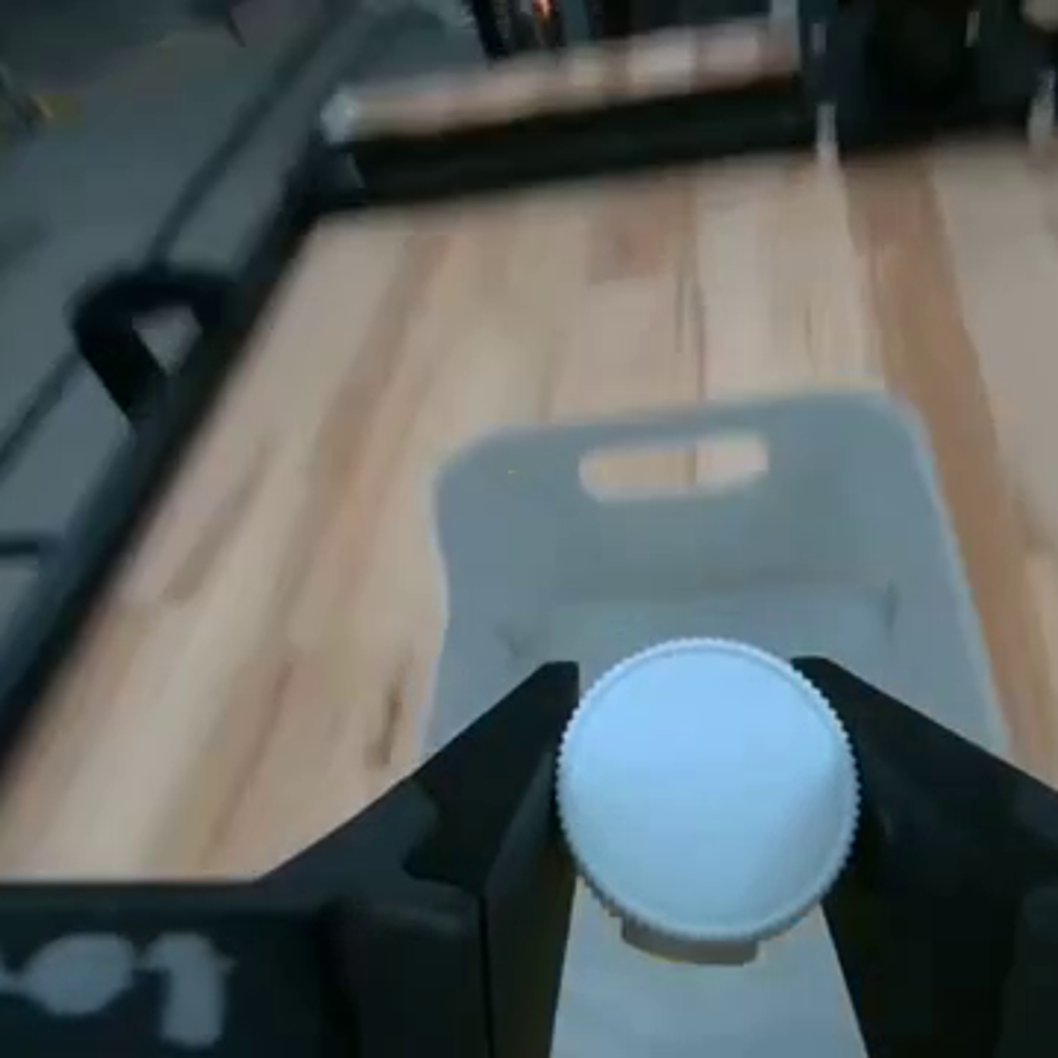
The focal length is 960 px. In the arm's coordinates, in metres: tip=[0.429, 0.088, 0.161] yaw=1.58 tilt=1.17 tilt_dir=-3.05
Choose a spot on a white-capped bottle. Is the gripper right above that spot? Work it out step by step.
White-capped bottle: at (709, 800)
Where the gripper would land: below the picture
Offset right in the picture ≈ 0.002 m
Offset up in the picture ≈ -0.022 m (measured parallel to the ground, though from here the point appears above the landing spot)
Picture right, in the arm's axes = (cos(yaw), sin(yaw)) = (cos(1.58), sin(1.58)) = (-0.009, 1.000)
Picture up, in the arm's axes = (-sin(yaw), cos(yaw)) = (-1.000, -0.009)
Move = offset right * picture right + offset up * picture up = 0.002 * (-0.009, 1.000) + (-0.022) * (-1.000, -0.009) = (0.022, 0.002) m
Target = tip + move = (0.429, 0.088) + (0.022, 0.002) = (0.451, 0.090) m
Distance to move = sqrt(0.022^2 + 0.002^2) = 0.022 m
Lined up (within 0.02 m)? 0.022 >= 0.02, so no
